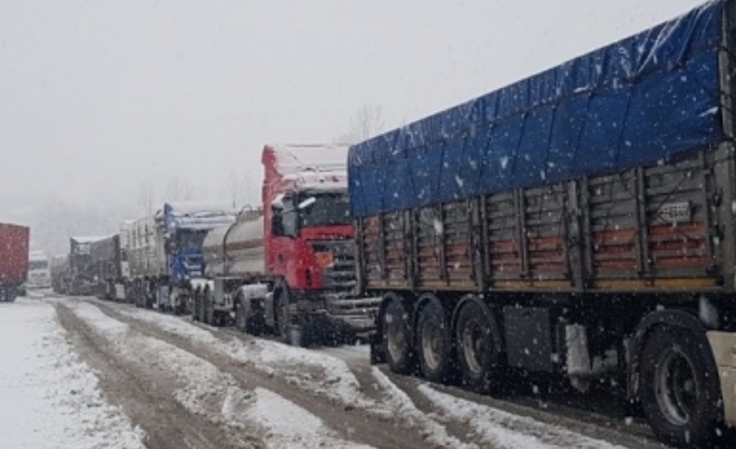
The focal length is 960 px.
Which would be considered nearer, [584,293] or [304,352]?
[584,293]

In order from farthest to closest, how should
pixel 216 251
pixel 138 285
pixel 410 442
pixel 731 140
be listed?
pixel 138 285 > pixel 216 251 > pixel 410 442 > pixel 731 140

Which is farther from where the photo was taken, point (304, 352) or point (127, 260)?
point (127, 260)

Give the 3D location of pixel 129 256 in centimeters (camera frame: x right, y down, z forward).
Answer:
(-1141, 156, 4640)

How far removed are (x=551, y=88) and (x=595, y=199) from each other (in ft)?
5.24

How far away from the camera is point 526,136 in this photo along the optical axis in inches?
413

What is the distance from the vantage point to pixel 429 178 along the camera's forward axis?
1311 centimetres

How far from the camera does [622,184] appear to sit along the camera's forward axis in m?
8.73

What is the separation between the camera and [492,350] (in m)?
11.6

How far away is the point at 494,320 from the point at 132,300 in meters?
39.4

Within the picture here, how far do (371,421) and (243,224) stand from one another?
1468 centimetres

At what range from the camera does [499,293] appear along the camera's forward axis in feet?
37.9

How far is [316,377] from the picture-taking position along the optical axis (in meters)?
14.2

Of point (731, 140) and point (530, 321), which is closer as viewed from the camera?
point (731, 140)

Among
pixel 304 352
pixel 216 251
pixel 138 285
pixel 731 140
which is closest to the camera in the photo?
pixel 731 140

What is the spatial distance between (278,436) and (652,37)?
5.14 m

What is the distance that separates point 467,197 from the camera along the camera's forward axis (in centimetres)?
1194

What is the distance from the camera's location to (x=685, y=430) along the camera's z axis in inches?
308

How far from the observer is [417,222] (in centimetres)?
1356

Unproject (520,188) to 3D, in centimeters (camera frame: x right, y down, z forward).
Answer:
(170, -40, 1059)

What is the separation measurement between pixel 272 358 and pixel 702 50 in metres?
11.3

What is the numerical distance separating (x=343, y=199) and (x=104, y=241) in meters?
38.5

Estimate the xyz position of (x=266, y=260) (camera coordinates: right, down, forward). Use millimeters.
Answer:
(-2214, 797, 21133)
